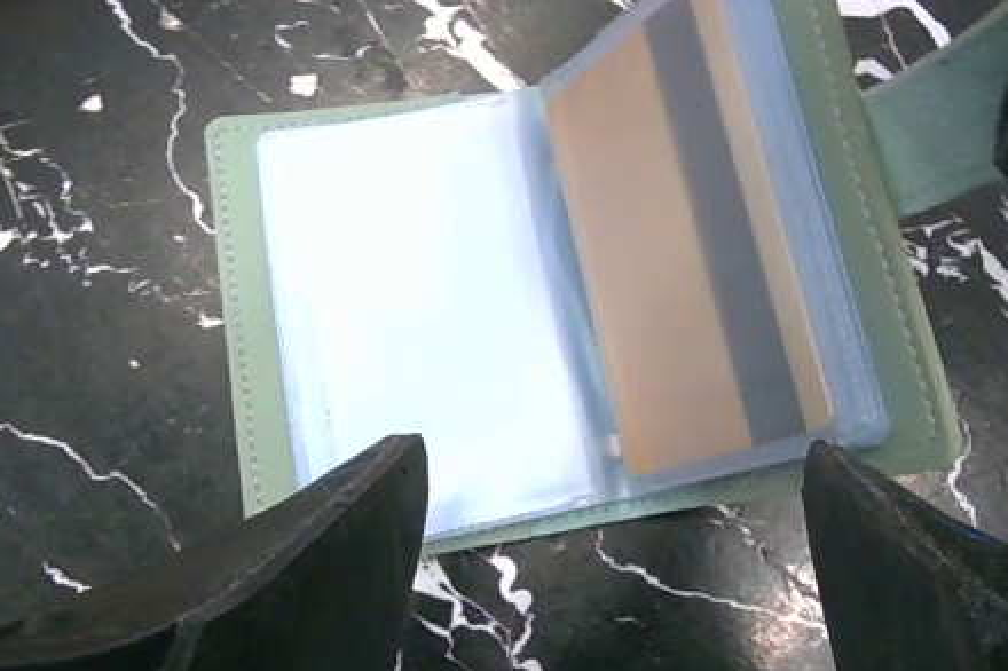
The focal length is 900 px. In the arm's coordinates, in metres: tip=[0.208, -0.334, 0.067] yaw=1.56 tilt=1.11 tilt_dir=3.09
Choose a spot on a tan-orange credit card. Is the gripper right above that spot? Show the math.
Tan-orange credit card: at (711, 356)
Where the gripper would land: (597, 487)
Gap right in the picture: about 0.020 m
Gap up in the picture: about 0.021 m
Picture right, in the arm's axes = (cos(yaw), sin(yaw)) = (cos(1.56), sin(1.56)) = (0.011, 1.000)
Picture up, in the arm's axes = (-sin(yaw), cos(yaw)) = (-1.000, 0.011)
Move = gap right * picture right + gap up * picture up = 0.020 * (0.011, 1.000) + 0.021 * (-1.000, 0.011) = (-0.021, 0.020) m
Goal = tip + move = (0.208, -0.334) + (-0.021, 0.020) = (0.187, -0.314) m
Distance to move = sqrt((-0.021)^2 + 0.020^2) = 0.029 m
Lined up (within 0.02 m)? 0.029 >= 0.02, so no
